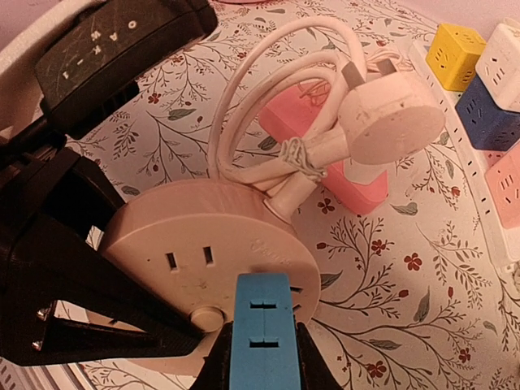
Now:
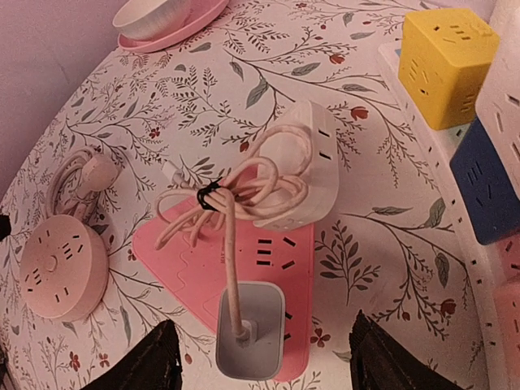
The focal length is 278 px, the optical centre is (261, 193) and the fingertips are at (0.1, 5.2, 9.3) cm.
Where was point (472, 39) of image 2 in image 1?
[474, 43]
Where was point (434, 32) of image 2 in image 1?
[455, 34]
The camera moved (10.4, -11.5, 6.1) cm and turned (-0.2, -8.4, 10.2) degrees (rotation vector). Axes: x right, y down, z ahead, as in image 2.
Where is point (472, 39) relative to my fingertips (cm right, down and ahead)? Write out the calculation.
Match in image 1: (474, 43)
Lens distortion: too large to triangulate
Depth ≈ 11.3 cm
Right of the camera ≈ 12.5 cm
Down from the camera ≈ -9.1 cm
Offset = (right, down, depth) - fingertips = (12.5, -9.1, 11.3) - (0.1, 5.2, 9.3) = (12.4, -14.3, 2.0) cm
Would closing now pinch that exact spot? no
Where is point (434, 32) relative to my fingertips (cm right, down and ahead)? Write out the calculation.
Match in image 1: (455, 34)
Lens distortion: too large to triangulate
Depth ≈ 12.2 cm
Right of the camera ≈ 10.2 cm
Down from the camera ≈ -9.5 cm
Offset = (right, down, depth) - fingertips = (10.2, -9.5, 12.2) - (0.1, 5.2, 9.3) = (10.1, -14.7, 2.9) cm
Would closing now pinch that exact spot? no
